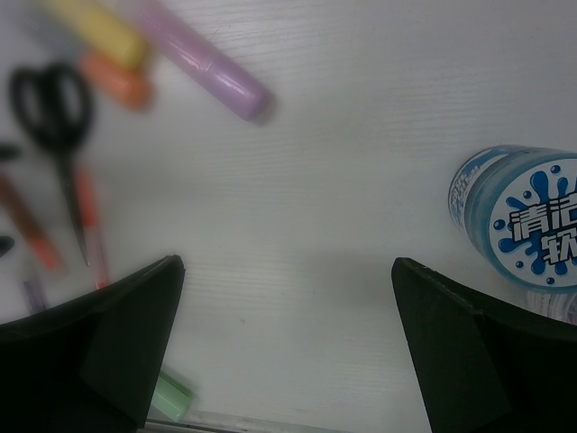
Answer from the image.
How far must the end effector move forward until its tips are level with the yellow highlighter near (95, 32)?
158 mm
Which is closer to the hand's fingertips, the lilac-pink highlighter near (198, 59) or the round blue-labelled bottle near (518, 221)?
the round blue-labelled bottle
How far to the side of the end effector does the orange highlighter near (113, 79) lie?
116 mm left
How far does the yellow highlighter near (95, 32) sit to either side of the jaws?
126 mm left
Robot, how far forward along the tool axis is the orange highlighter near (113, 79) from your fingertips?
140 mm
